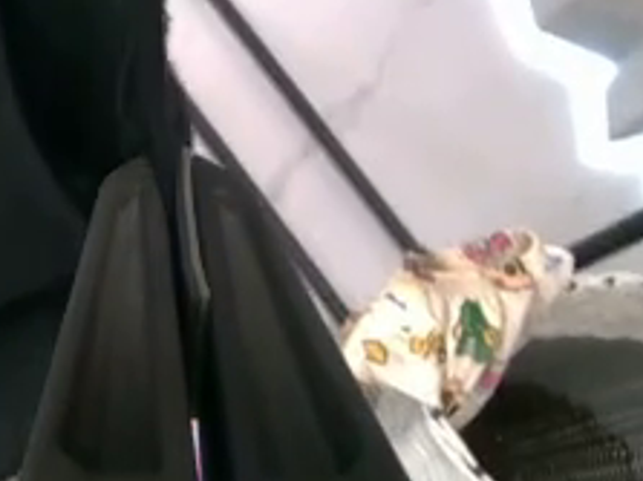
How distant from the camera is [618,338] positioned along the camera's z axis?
3.048 feet

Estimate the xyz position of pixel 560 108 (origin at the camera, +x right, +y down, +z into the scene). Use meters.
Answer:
(0.331, -0.193, 1.452)

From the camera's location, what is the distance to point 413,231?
127.8cm

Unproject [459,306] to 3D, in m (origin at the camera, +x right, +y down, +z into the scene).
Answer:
(0.089, 0.044, 0.674)

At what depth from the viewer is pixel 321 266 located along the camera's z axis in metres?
1.199

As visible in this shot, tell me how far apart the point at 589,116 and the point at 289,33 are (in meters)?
0.457

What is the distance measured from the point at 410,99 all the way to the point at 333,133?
138 mm

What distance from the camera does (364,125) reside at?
4.287ft

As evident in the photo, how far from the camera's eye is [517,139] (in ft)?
4.594

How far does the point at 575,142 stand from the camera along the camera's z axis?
1.438 meters

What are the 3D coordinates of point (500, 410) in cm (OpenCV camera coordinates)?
(18.9, 18.8, 111.4)

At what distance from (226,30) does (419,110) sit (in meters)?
0.292

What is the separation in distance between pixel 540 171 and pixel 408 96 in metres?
0.212

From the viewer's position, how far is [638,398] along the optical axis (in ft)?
3.408

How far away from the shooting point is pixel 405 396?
69.5cm

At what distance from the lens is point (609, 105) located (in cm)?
144.6

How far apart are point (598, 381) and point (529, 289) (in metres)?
0.435
